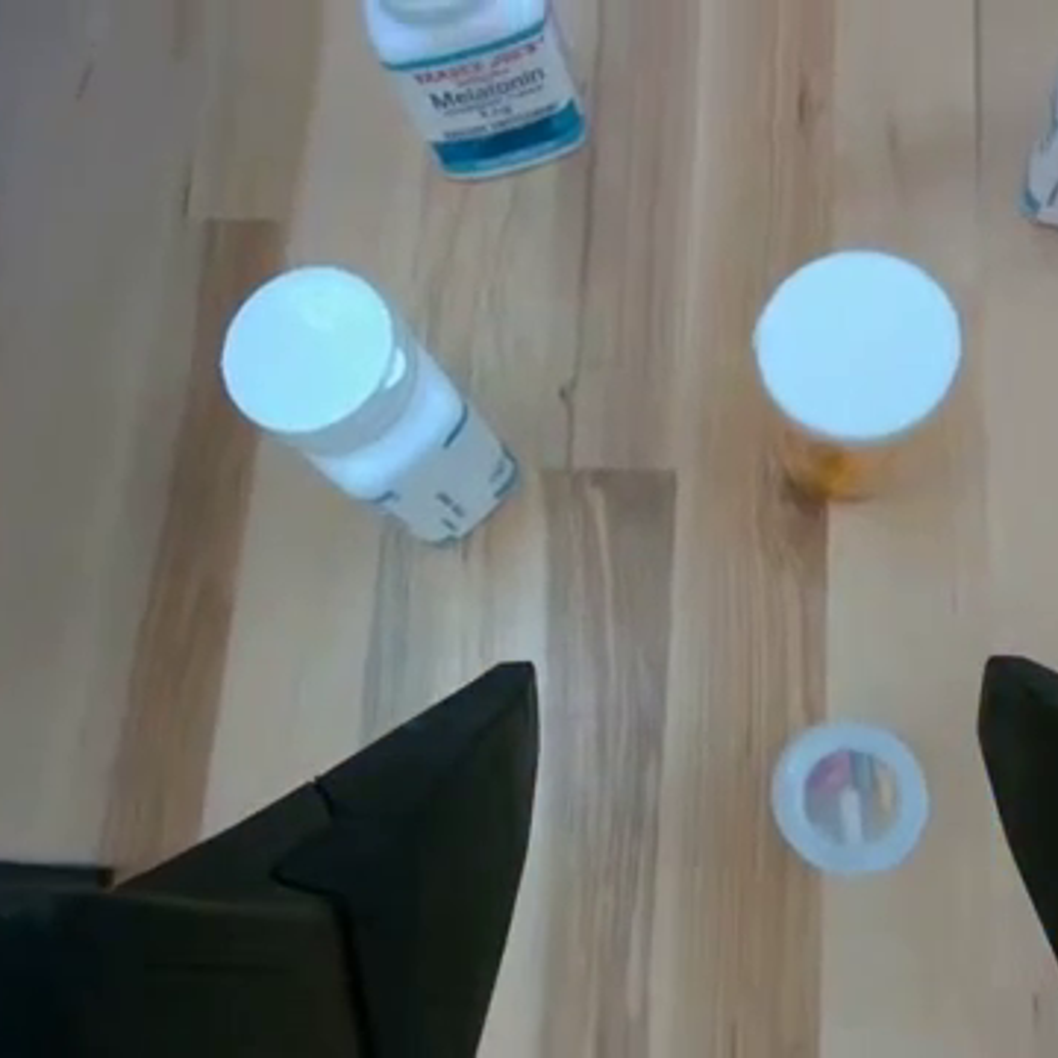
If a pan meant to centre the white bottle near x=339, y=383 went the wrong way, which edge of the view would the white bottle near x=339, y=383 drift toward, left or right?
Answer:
left
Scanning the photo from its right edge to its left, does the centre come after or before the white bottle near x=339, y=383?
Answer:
before
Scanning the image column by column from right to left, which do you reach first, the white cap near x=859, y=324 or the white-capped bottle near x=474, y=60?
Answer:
the white cap
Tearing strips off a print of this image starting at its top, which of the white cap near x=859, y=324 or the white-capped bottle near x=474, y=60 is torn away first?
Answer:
the white-capped bottle
